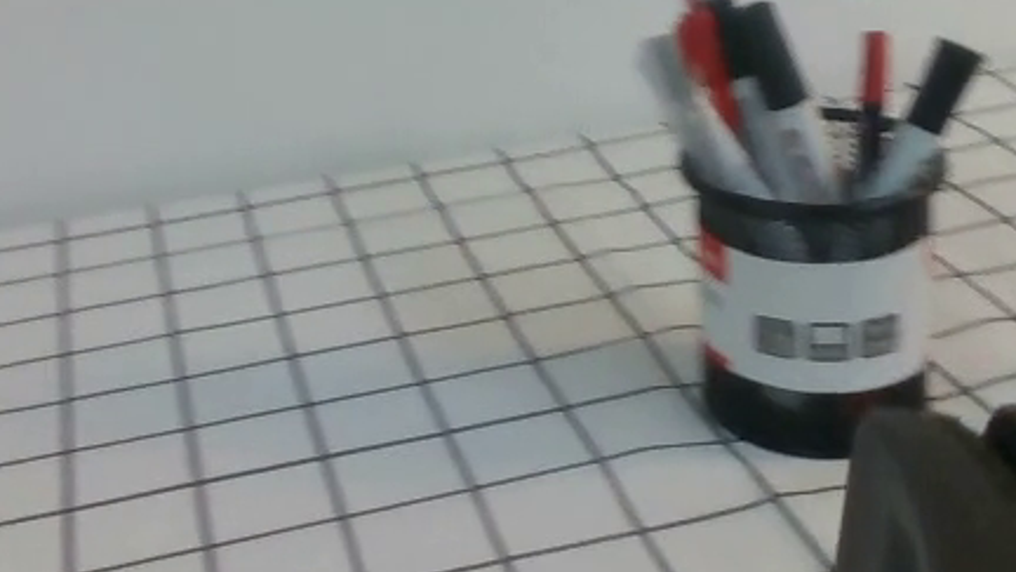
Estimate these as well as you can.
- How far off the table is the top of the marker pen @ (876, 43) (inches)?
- It reaches 5.1 in.
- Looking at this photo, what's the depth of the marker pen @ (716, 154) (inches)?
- Looks like 19.8 in.
